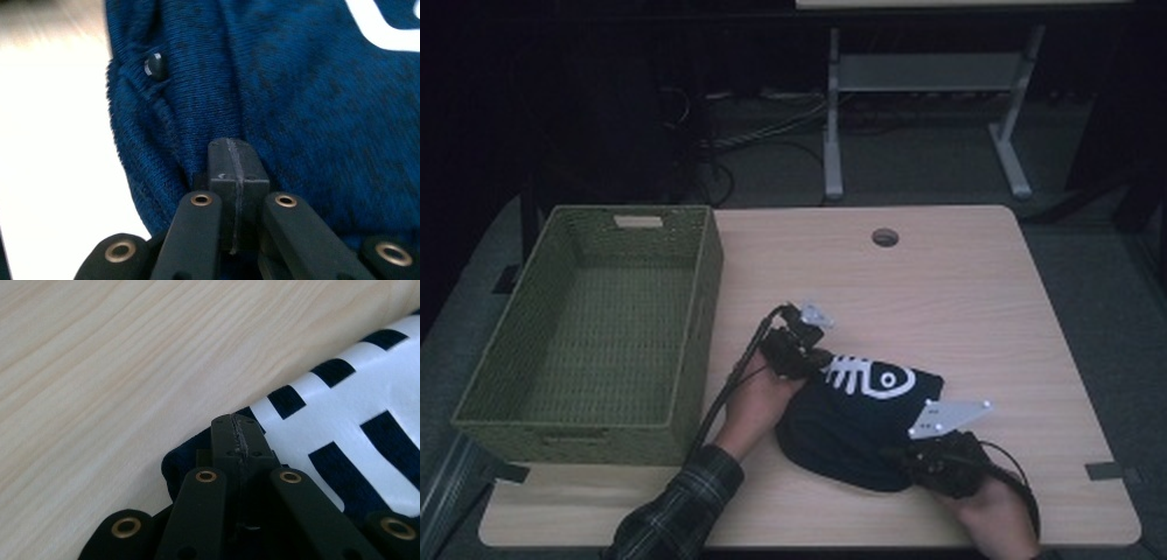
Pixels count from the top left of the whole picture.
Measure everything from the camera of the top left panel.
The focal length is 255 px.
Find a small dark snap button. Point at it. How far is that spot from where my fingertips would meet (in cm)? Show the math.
Where the fingertips would meet: at (223, 154), depth ≈ 11.2 cm
Small dark snap button: at (156, 65), depth ≈ 13.8 cm
Forward = object depth - fingertip depth = 13.8 - 11.2 = 2.6 cm
Right of the fingertips ≈ -3.4 cm
Down from the fingertips ≈ -4.7 cm
Total distance = √(forward² + right² + down²) = √(2.6² + (-3.4)² + (-4.7)²) = 6.4 cm
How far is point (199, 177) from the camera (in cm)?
9.2
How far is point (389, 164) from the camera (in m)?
0.096
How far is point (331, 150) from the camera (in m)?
0.101
